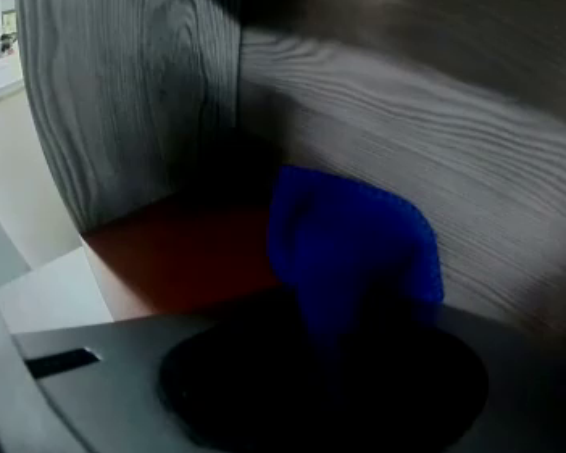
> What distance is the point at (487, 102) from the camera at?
~0.067 meters
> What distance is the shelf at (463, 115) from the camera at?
~0.077 meters
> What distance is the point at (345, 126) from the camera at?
~0.122 meters
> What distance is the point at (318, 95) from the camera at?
~0.124 meters
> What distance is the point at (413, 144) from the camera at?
~0.100 meters
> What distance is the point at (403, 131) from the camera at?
~0.100 meters
